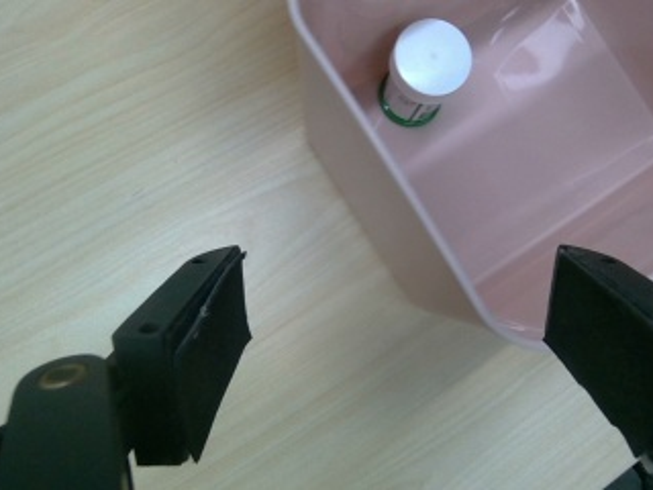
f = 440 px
Could you estimate how far the bottle near (425,70) is from the camera (centimetres)? Just the number.
21.7
How far back from the spot at (451,78) is the spot at (170,115) along the optical axis (centimetres)? Just the number.
4.7
Camera-to-spot at (639,356) range (centimetres)? Just the number.
7.0
Taking the spot at (617,388) as the reference, how far behind it is the spot at (221,35) in depth (centimetres)? Just the number.
19.4
Looking at this photo, what's the depth of the spot at (588,119) (centimetres)? Just the number.
28.0
From the camera, how far is the spot at (70,203) (centimetres)? Just the number.
25.8
